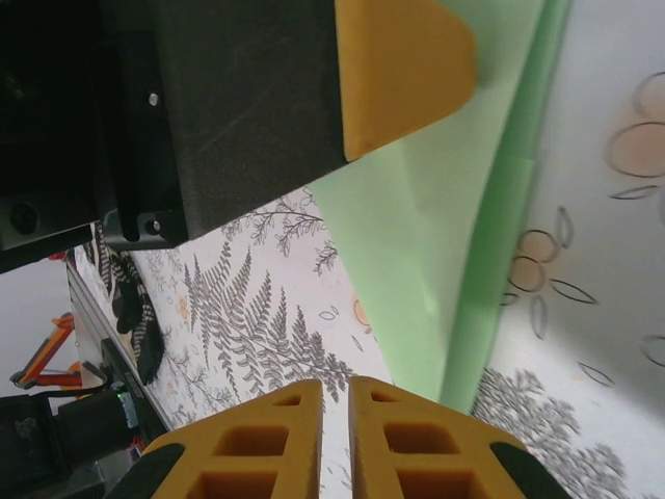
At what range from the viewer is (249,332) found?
0.218 meters

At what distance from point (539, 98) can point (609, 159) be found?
21 mm

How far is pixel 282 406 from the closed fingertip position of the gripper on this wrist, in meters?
0.020

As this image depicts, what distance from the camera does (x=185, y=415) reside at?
32.1 cm

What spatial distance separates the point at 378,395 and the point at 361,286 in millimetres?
68

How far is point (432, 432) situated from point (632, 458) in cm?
5.6

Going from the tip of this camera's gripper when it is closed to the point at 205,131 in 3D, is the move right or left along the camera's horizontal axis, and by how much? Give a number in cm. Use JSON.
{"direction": "left", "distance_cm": 2.2}

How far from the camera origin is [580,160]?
0.295 feet

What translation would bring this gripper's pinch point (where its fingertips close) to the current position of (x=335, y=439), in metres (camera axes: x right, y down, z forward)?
(0.000, 0.048, 0.083)

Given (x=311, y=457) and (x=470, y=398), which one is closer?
(x=311, y=457)

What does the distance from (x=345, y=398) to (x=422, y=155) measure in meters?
0.103

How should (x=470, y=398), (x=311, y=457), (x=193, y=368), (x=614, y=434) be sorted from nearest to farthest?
(x=311, y=457) → (x=614, y=434) → (x=470, y=398) → (x=193, y=368)

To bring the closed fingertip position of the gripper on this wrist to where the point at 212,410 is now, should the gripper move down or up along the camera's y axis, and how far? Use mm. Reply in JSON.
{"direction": "down", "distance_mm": 76}

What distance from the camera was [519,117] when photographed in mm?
98

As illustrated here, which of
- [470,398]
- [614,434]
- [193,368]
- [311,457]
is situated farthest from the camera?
[193,368]

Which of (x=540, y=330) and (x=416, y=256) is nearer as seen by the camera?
(x=540, y=330)

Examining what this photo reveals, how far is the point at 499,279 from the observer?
10.9 centimetres

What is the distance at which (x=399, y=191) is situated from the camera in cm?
12.9

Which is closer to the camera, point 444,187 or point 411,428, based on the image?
point 411,428

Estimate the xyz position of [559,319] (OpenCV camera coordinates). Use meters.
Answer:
(0.055, 0.017, 0.099)

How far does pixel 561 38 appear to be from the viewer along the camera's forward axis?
88 millimetres

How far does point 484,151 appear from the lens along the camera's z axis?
10.6cm

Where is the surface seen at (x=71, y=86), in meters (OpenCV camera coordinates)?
(-0.048, -0.030, 0.074)

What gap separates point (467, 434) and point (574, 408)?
51 millimetres

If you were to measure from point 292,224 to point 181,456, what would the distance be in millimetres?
120

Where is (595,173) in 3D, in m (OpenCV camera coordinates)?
(0.057, -0.016, 0.088)

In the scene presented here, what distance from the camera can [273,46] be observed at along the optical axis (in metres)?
0.067
